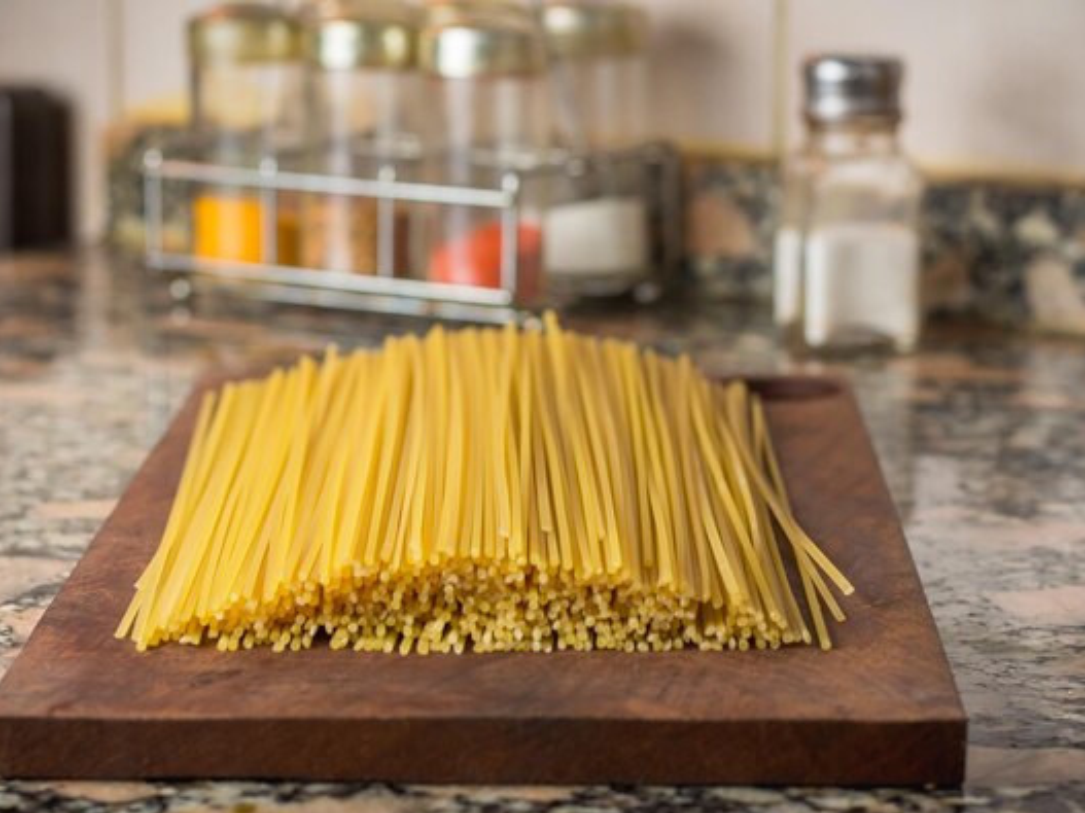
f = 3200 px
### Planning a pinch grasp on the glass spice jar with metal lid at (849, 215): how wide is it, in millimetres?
approx. 46 mm

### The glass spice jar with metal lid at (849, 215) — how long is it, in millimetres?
approx. 101 mm

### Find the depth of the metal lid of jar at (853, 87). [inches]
approx. 42.2 in

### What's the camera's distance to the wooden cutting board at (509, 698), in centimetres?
approx. 72.5 cm

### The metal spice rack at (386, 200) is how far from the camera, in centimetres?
approx. 112.7 cm

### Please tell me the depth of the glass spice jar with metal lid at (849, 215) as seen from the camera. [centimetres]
approx. 110.2 cm

